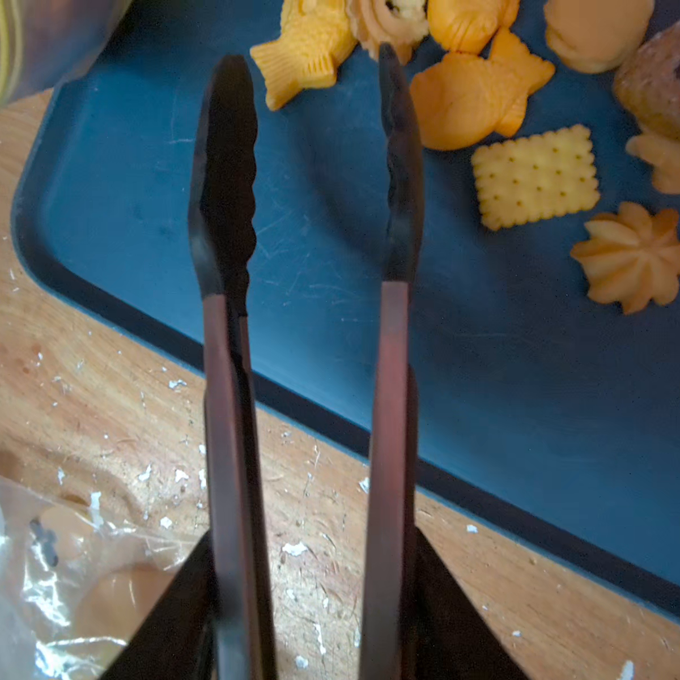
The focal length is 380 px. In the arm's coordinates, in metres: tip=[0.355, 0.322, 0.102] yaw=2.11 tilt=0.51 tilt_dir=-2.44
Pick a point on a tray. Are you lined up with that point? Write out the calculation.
Tray: at (655, 442)
Where the gripper would land: (332, 454)
Offset right in the picture ≈ 0.140 m
Offset up in the picture ≈ 0.010 m
Picture right, in the arm's axes = (cos(yaw), sin(yaw)) = (cos(2.11), sin(2.11)) = (-0.513, 0.858)
Picture up, in the arm's axes = (-sin(yaw), cos(yaw)) = (-0.858, -0.513)
Move = offset right * picture right + offset up * picture up = 0.140 * (-0.513, 0.858) + 0.010 * (-0.858, -0.513) = (-0.080, 0.115) m
New position = tip + move = (0.355, 0.322) + (-0.080, 0.115) = (0.275, 0.437) m
Distance to move = sqrt((-0.080)^2 + 0.115^2) = 0.140 m
Lined up (within 0.02 m)? 0.140 >= 0.02, so no
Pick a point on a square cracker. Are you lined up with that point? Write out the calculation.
Square cracker: at (535, 173)
Where the gripper would land: (332, 454)
Offset right in the picture ≈ 0.085 m
Offset up in the picture ≈ 0.115 m
Picture right, in the arm's axes = (cos(yaw), sin(yaw)) = (cos(2.11), sin(2.11)) = (-0.513, 0.858)
Picture up, in the arm's axes = (-sin(yaw), cos(yaw)) = (-0.858, -0.513)
Move = offset right * picture right + offset up * picture up = 0.085 * (-0.513, 0.858) + 0.115 * (-0.858, -0.513) = (-0.142, 0.014) m
New position = tip + move = (0.355, 0.322) + (-0.142, 0.014) = (0.213, 0.336) m
Distance to move = sqrt((-0.142)^2 + 0.014^2) = 0.143 m
Lined up (within 0.02 m)? 0.143 >= 0.02, so no
